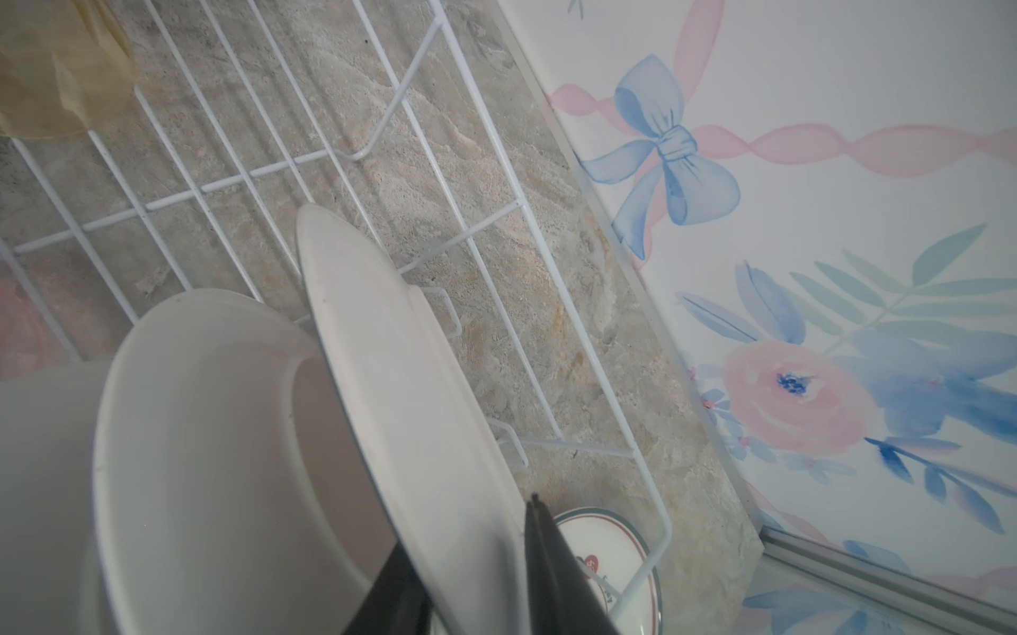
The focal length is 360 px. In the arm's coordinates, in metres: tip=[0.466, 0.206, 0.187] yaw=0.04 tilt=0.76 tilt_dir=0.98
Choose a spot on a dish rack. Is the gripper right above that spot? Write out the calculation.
Dish rack: at (128, 212)
Where the gripper would land: (355, 428)
Gap right in the image ≈ -0.123 m
Gap up in the image ≈ 0.117 m
Image right, in the arm's axes = (cos(yaw), sin(yaw)) = (cos(0.04), sin(0.04)) = (0.999, 0.040)
Image up, in the arm's axes = (-sin(yaw), cos(yaw)) = (-0.040, 0.999)
Move = gap right * image right + gap up * image up = -0.123 * (0.999, 0.040) + 0.117 * (-0.040, 0.999) = (-0.128, 0.112) m
New position = tip + move = (0.466, 0.206) + (-0.128, 0.112) = (0.338, 0.318) m
Length of the move = sqrt((-0.128)^2 + 0.112^2) = 0.170 m
Lined up (within 0.02 m)? 0.170 >= 0.02, so no
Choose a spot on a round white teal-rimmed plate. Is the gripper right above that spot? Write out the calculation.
Round white teal-rimmed plate: at (605, 541)
Where the gripper would land: (355, 428)
Gap right in the image ≈ 0.228 m
Gap up in the image ≈ -0.114 m
Image right, in the arm's axes = (cos(yaw), sin(yaw)) = (cos(0.04), sin(0.04)) = (0.999, 0.040)
Image up, in the arm's axes = (-sin(yaw), cos(yaw)) = (-0.040, 0.999)
Move = gap right * image right + gap up * image up = 0.228 * (0.999, 0.040) + (-0.114) * (-0.040, 0.999) = (0.232, -0.105) m
New position = tip + move = (0.466, 0.206) + (0.232, -0.105) = (0.698, 0.101) m
Length of the move = sqrt(0.232^2 + (-0.105)^2) = 0.255 m
Lined up (within 0.02 m)? 0.255 >= 0.02, so no
